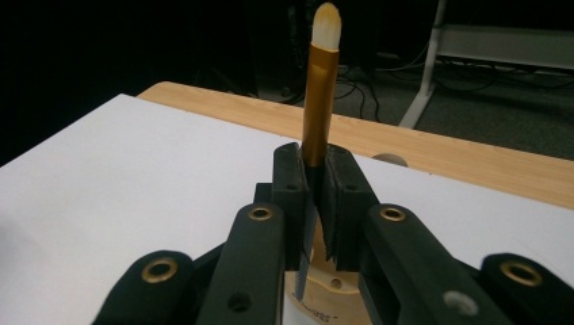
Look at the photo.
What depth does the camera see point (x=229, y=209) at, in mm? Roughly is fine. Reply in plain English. The distance between the lens and point (x=229, y=209) is 339 millimetres.
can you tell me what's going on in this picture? a black gripper is holding a brush with pale bristles and a gold-coloured metal collar over a white surface on a wooden table.
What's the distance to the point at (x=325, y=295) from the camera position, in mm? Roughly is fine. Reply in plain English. The z-distance from the camera to the point at (x=325, y=295) is 182 millimetres.
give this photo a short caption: robot gripper holding a brush upright
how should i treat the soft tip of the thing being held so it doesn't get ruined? keep the bristles from being pressed or bent against anything hard.
